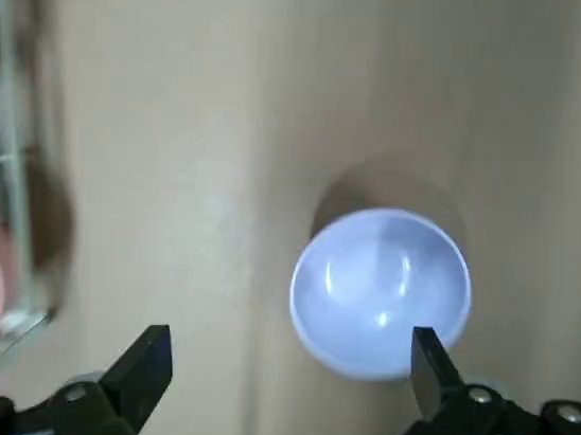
Question: How much do the fingers need to go left or right to get in line with the bowl seen at 381,274? Tell me briefly.
Answer: Approximately 0.061 meters right.

Question: How much reach is still needed along the approach axis to get level with the bowl seen at 381,274? Tell me briefly.
Answer: Roughly 0.195 meters ahead of the tips.

